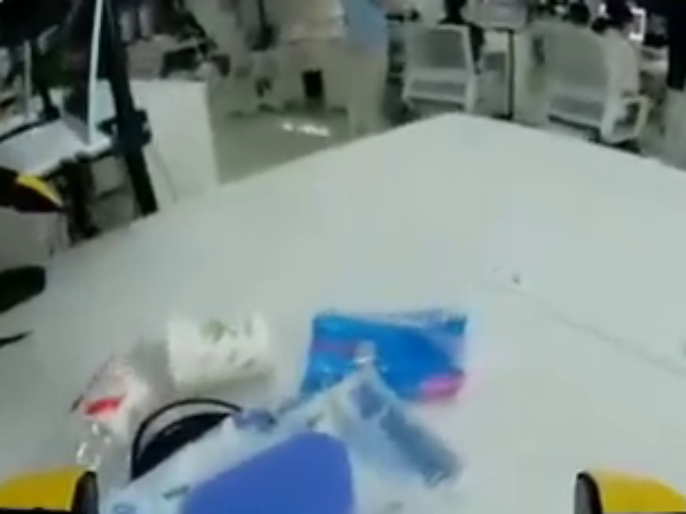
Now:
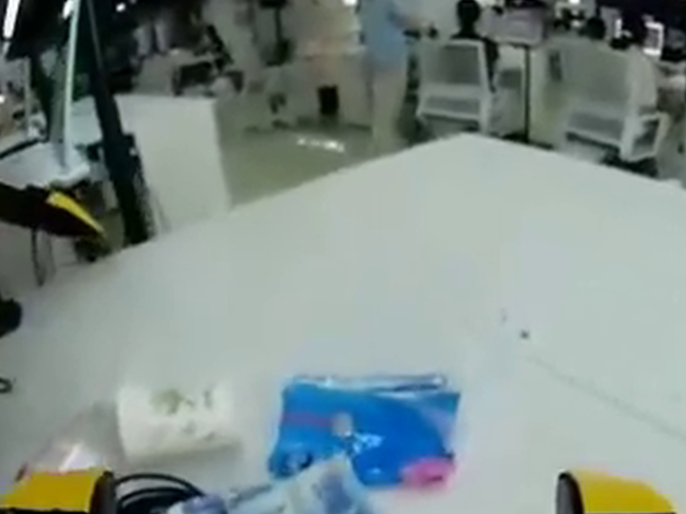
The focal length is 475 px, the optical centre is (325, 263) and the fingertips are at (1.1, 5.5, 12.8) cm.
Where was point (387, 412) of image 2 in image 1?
[404, 340]
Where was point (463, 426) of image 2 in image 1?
[470, 349]
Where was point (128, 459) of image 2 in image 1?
[176, 386]
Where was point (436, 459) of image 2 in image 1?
[448, 375]
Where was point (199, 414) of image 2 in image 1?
[241, 342]
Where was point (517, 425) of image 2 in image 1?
[516, 349]
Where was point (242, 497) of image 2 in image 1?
[287, 407]
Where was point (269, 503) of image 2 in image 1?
[311, 411]
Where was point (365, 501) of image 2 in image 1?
[395, 403]
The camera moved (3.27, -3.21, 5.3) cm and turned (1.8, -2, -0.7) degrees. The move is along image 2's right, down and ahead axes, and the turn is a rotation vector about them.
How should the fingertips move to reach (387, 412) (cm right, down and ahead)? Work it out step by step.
Same point in image 1: (404, 340)
Lens distortion: too large to triangulate
Depth ≈ 32.4 cm
Right of the camera ≈ 4.4 cm
Down from the camera ≈ 10.6 cm
From the fingertips = (right, down, depth) − fingertips = (4.4, 10.6, 32.4) − (1.1, 5.5, 12.8) = (3.3, 5.1, 19.6) cm
Between the fingers? no
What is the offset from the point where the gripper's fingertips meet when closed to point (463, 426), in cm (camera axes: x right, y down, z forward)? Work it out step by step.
Same point in image 1: (470, 349)
Lens distortion: too large to triangulate
Depth ≈ 33.1 cm
Right of the camera ≈ 10.4 cm
Down from the camera ≈ 12.2 cm
From the fingertips = (right, down, depth) − fingertips = (10.4, 12.2, 33.1) − (1.1, 5.5, 12.8) = (9.3, 6.7, 20.3) cm
Between the fingers? no
